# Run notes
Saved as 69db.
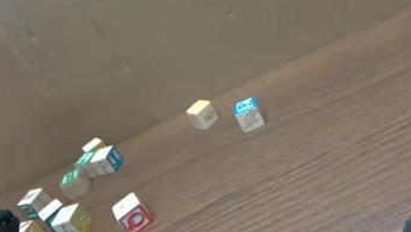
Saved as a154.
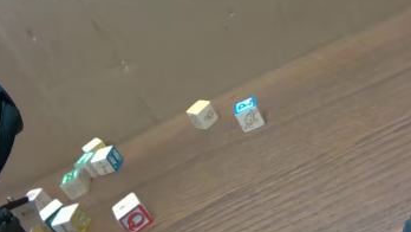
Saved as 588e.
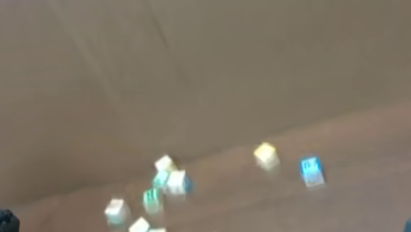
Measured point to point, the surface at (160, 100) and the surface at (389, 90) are 41.3 centimetres apart.
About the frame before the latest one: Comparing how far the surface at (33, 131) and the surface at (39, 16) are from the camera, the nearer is the surface at (39, 16).
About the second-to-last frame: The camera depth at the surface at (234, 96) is 61.2 centimetres.
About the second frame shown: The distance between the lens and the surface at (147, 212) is 43.7 centimetres.
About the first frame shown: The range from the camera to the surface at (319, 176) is 37.2 centimetres.
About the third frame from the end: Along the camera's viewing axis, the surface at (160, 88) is 64.5 centimetres out.
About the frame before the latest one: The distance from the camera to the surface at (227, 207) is 40.1 centimetres.
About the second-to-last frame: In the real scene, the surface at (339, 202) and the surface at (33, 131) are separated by 55.0 centimetres, point to point.
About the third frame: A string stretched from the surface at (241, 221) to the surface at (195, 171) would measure 17.1 centimetres.
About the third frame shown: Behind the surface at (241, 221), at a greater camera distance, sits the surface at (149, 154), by 18.8 centimetres.
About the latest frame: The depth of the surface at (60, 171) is 85.0 centimetres.
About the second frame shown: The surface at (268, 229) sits 35.0 centimetres from the camera.
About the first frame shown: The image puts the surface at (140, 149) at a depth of 61.5 centimetres.
